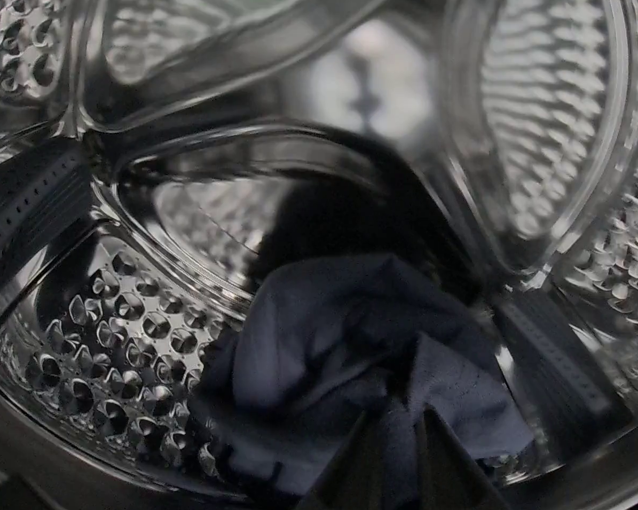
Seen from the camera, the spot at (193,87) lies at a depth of 18.6 centimeters.
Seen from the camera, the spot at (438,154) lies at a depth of 18.8 centimeters.
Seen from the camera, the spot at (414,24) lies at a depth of 13.3 centimeters.
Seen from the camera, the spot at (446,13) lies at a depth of 12.3 centimeters.
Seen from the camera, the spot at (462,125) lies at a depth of 17.3 centimeters.
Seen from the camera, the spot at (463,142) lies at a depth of 18.0 centimeters.
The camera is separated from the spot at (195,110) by 19.7 centimeters.
